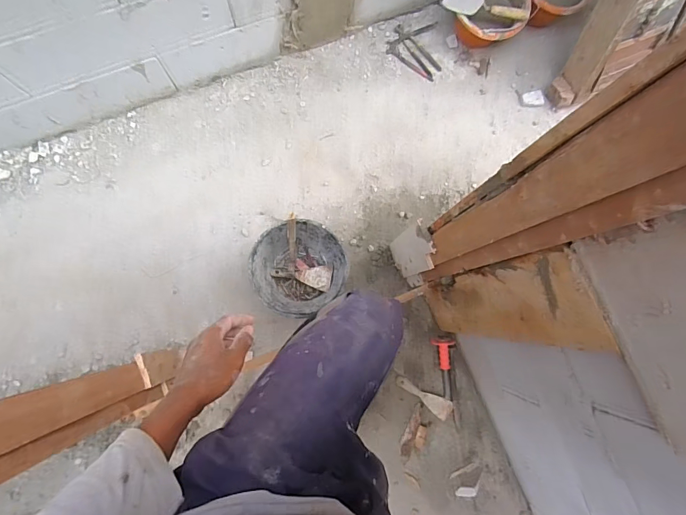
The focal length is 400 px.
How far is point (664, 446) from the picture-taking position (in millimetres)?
556

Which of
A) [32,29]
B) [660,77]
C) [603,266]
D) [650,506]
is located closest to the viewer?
[660,77]

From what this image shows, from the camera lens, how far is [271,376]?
53.3 cm

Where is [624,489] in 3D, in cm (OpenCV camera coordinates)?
(50.1, 41.3, 71.7)

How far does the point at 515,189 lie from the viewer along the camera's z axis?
1.859 ft

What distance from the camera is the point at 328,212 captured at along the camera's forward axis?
1373 millimetres

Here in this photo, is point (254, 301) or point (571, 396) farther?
point (254, 301)

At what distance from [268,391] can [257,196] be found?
951 millimetres

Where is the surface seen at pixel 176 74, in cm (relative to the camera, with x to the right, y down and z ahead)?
(-52.6, -57.5, 126.8)

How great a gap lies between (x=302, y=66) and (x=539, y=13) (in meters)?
0.831

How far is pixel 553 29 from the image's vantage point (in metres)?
1.409

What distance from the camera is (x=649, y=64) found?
328mm

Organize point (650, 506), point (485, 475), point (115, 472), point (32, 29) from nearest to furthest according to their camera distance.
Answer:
1. point (115, 472)
2. point (650, 506)
3. point (32, 29)
4. point (485, 475)

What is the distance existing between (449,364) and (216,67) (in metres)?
1.234

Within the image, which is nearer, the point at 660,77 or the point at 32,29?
the point at 660,77

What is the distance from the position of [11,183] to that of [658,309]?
1691 mm

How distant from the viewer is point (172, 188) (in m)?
1.349

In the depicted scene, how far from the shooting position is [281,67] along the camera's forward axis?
1.410 m

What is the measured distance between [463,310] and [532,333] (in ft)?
0.948

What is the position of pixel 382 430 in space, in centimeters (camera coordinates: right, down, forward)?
(12.7, 55.9, 130.1)

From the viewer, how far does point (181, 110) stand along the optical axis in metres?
1.372

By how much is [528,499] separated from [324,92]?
1.481 m
